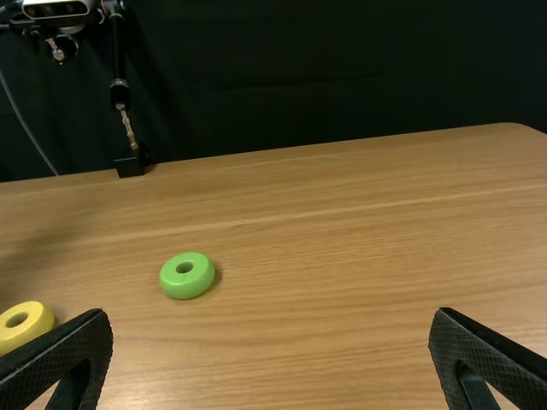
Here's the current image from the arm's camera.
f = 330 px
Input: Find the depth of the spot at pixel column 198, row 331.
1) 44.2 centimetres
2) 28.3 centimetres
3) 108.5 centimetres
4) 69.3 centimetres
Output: 2
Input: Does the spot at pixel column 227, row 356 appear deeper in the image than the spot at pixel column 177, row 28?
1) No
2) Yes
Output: 1
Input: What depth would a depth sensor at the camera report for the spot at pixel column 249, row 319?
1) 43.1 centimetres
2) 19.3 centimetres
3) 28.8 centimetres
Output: 3
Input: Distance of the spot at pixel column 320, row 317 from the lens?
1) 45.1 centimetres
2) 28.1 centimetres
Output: 2
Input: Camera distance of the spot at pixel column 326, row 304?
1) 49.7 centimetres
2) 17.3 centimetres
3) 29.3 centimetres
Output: 3
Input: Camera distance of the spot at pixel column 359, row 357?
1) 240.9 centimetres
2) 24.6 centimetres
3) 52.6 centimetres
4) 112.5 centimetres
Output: 2
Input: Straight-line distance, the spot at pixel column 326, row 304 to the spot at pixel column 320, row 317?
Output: 1.5 centimetres
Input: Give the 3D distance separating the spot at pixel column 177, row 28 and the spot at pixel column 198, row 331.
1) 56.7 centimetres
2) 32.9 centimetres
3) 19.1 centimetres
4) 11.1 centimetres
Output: 1
